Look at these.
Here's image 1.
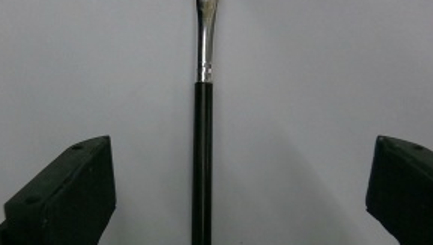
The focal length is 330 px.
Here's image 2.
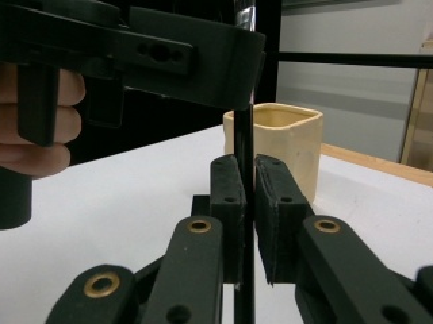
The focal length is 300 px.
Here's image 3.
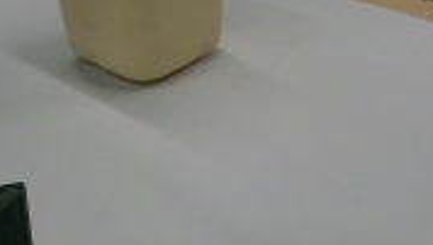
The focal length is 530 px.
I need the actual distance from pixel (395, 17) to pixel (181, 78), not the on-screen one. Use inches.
It comes to 7.3 inches.

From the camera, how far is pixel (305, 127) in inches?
The camera is 11.2 inches from pixel (305, 127).

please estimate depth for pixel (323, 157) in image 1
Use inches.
It's roughly 5.2 inches from the lens.

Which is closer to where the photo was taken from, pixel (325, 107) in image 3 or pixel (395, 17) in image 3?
It's pixel (325, 107) in image 3.

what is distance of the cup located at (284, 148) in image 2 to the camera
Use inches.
Approximately 10.5 inches.

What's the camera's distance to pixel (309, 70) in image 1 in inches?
Its depth is about 5.6 inches.

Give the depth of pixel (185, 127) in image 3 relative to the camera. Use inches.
Roughly 11.3 inches from the viewpoint.

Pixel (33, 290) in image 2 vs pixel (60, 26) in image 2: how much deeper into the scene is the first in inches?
Roughly 6.4 inches farther from the camera.

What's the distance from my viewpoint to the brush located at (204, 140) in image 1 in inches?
Around 5.0 inches.

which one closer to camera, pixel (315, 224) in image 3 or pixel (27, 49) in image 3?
Pixel (315, 224) in image 3 is closest.

